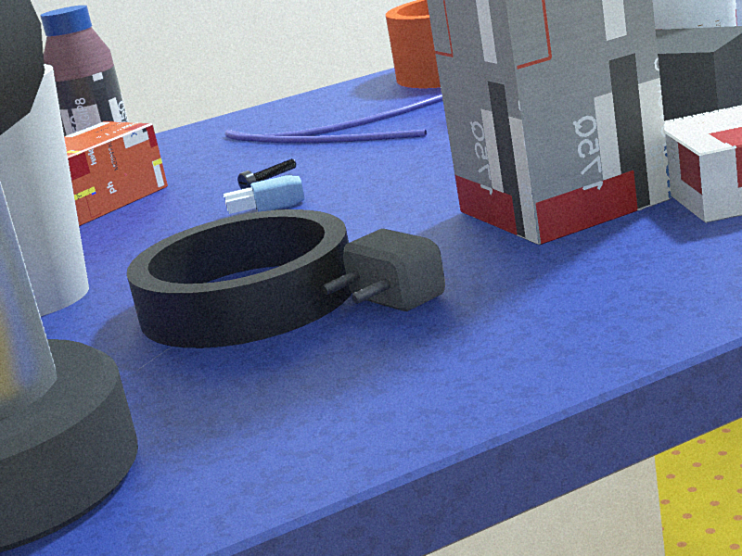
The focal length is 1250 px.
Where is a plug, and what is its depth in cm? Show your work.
Pixel: (391, 270)
Endpoints: (344, 261), (445, 278)
Size in the image = sqrt((445 - 344)^2 + (278 - 261)^2) = 102 px
Real size ≈ 4.2 cm
Distance = focal length * real size / size in the image = 1250 * 4.2 / 102 = 51.5 cm
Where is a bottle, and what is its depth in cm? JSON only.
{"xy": [81, 70], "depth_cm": 78.4}
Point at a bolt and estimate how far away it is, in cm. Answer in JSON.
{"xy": [264, 174], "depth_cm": 69.4}
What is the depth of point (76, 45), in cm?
78.3
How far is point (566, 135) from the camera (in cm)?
52.5
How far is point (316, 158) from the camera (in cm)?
73.1
